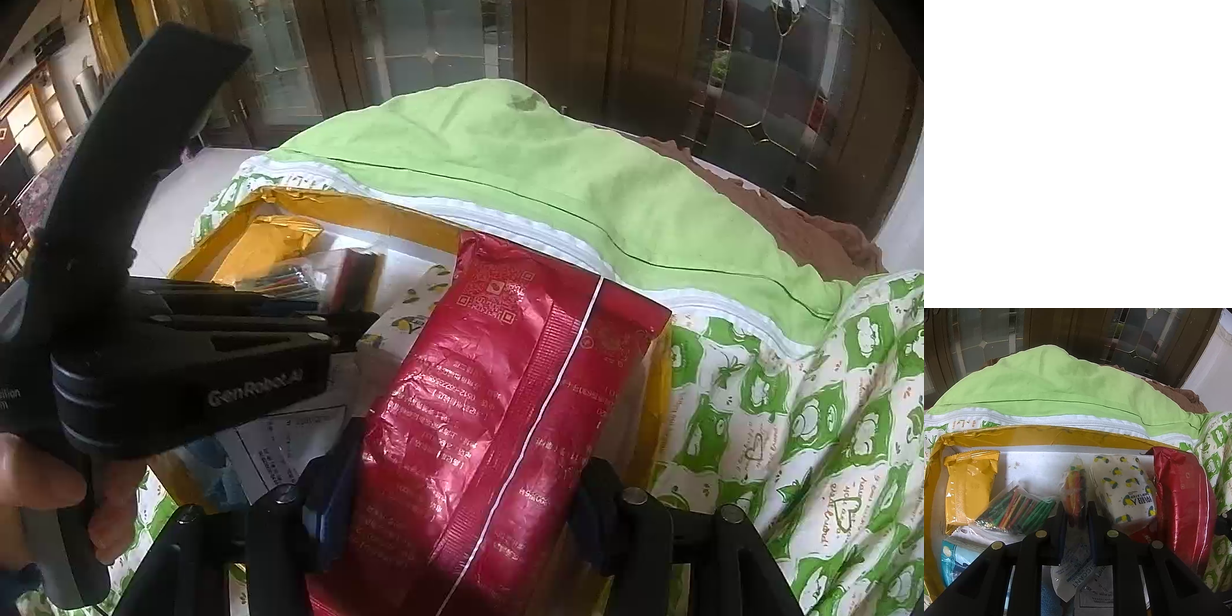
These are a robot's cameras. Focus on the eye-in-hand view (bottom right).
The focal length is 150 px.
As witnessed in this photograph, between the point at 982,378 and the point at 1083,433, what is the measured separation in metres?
0.167

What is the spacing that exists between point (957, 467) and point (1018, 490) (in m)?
0.065

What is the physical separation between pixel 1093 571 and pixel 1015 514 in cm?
7.4

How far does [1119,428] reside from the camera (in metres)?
0.156

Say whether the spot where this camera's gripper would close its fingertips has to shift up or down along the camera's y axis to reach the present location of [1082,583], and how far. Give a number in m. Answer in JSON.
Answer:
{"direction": "down", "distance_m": 0.051}

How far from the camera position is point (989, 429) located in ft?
0.360

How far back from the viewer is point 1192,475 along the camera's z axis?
0.287 feet

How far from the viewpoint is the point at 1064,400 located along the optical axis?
15.9 cm

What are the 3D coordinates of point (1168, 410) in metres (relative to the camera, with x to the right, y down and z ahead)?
(0.169, -0.097, 0.222)

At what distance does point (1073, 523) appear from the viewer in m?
0.099

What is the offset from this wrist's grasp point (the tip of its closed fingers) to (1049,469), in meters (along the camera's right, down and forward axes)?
(-0.028, -0.032, 0.016)

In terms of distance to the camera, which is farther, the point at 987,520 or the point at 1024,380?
the point at 1024,380

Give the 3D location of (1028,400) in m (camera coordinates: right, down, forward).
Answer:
(-0.058, -0.072, 0.152)

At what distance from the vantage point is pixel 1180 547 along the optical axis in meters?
0.073

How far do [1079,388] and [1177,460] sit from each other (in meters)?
0.147

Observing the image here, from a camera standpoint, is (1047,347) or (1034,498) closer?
(1034,498)

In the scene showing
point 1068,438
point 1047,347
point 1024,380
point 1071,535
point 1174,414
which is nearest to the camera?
point 1071,535

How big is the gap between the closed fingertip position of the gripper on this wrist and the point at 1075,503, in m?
0.033

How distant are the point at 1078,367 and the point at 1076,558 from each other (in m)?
0.245

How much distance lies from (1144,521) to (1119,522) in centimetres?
2.2

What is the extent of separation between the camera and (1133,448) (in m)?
0.162

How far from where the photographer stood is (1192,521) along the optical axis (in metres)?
0.078

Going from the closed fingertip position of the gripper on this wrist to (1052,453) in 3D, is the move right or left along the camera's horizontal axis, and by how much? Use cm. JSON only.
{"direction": "left", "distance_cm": 2.6}

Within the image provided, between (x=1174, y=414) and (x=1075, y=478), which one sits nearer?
(x=1075, y=478)

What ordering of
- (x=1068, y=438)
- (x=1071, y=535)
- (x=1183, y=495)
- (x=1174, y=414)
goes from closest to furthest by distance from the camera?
1. (x=1183, y=495)
2. (x=1071, y=535)
3. (x=1068, y=438)
4. (x=1174, y=414)

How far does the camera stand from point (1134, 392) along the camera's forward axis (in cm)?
20.7

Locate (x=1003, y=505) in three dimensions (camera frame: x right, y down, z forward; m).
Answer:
(-0.056, 0.032, 0.095)
